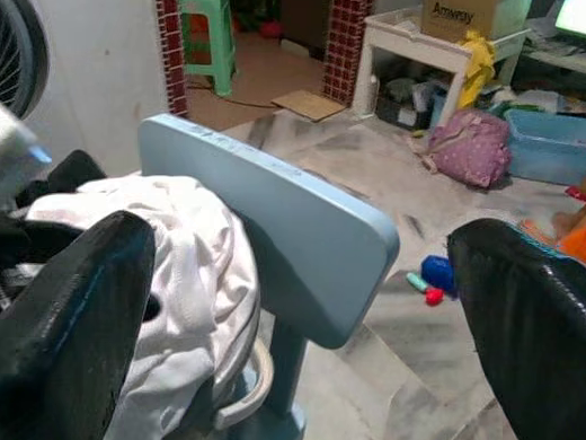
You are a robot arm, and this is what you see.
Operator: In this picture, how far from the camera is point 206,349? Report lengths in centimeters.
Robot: 35.2 centimeters
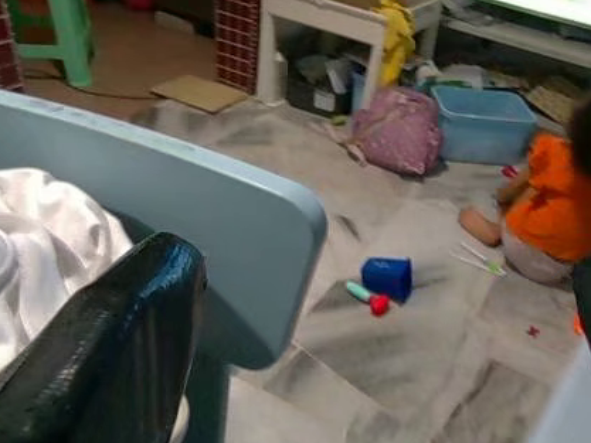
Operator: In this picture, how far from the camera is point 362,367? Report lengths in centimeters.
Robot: 117.1 centimeters
